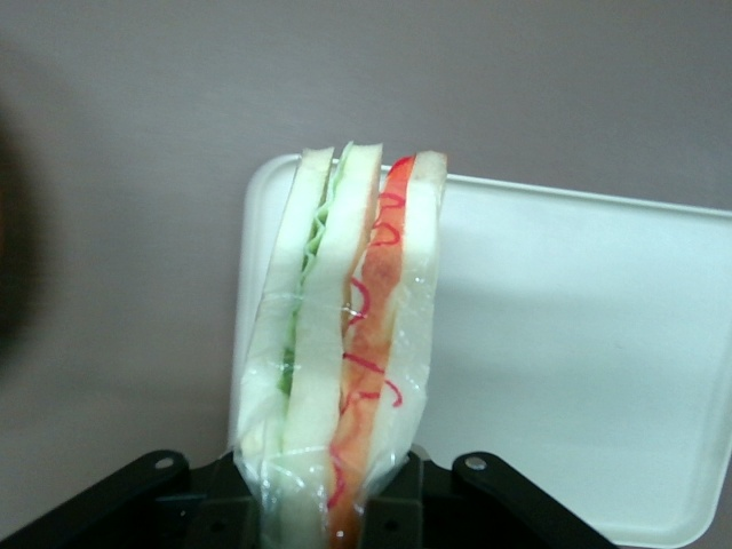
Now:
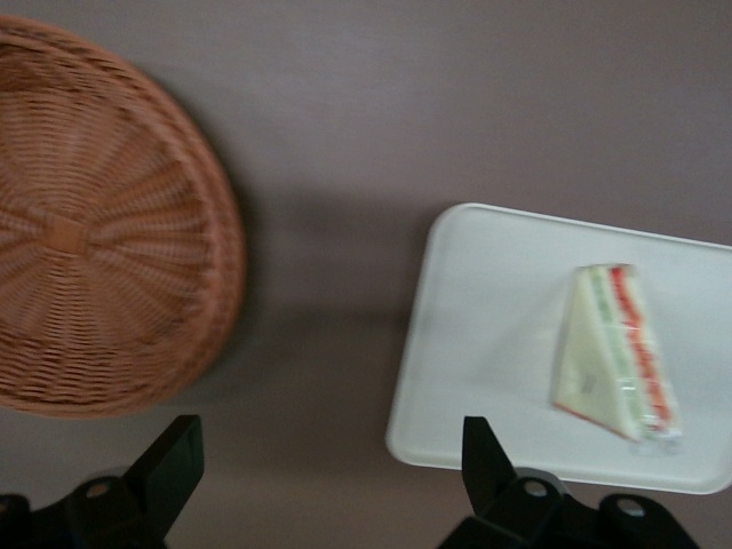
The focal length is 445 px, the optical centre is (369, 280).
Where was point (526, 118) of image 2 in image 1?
[361, 54]
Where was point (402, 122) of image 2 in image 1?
[209, 66]
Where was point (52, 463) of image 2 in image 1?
out of view
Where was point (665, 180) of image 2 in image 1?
[546, 125]
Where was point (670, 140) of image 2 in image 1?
[544, 75]
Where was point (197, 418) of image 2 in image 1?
on the gripper
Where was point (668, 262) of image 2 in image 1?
[570, 230]
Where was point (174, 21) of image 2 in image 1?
out of view
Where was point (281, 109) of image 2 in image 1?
[61, 53]
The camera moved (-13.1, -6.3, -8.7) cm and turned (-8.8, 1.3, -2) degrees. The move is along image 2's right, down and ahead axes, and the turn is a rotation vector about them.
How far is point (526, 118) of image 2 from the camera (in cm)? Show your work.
In image 1: (361, 54)
Lens distortion: small
Without the rotation = (361, 54) rotated by (8.8, -1.3, 2) degrees = (360, -41)
Disparity in x = 360 − 526 = -166 px
Pixels from centre = 360 − 369 = -9 px
Depth = (focal length × move right − pixels from centre × move ahead) ÷ disparity = (445 × (-13.1) − (-9) × (-8.7)) ÷ (-166) = (-5829.5 − 78.3) ÷ (-166) = -5907.8 ÷ (-166) = 35.6 cm
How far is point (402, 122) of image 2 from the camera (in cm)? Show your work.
In image 1: (209, 66)
Lens distortion: small
Without the rotation = (209, 66) rotated by (8.8, -1.3, 2) degrees = (191, -35)
Disparity in x = 191 − 402 = -211 px
Pixels from centre = 191 − 369 = -178 px
Depth = (focal length × move right − pixels from centre × move ahead) ÷ disparity = (445 × (-13.1) − (-178) × (-8.7)) ÷ (-211) = (-5829.5 − 1548.6) ÷ (-211) = -7378.1 ÷ (-211) = 35.0 cm
